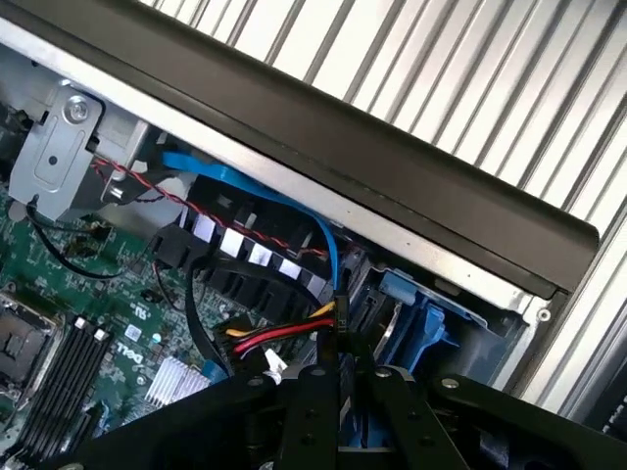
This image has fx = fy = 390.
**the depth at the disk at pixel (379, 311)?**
7.2 inches, roughly.

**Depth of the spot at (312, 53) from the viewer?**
13.4 inches or so.

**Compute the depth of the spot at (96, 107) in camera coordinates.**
I'd say 9.9 inches.

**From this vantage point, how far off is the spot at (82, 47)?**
It's 7.0 inches away.

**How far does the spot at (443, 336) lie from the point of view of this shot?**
I'd say 8.0 inches.

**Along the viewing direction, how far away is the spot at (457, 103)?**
12.9 inches.

